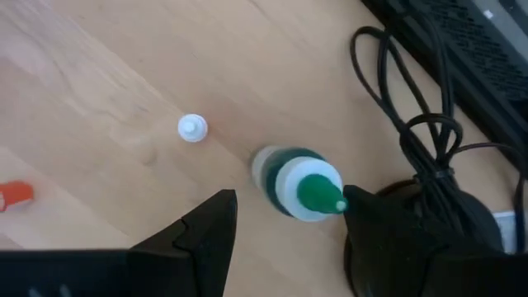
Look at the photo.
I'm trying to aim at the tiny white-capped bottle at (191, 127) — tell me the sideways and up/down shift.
0.053 m to the left; 0.014 m up
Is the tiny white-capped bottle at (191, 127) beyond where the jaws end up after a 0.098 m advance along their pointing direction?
no
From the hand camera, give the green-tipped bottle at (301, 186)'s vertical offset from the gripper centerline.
0.005 m up
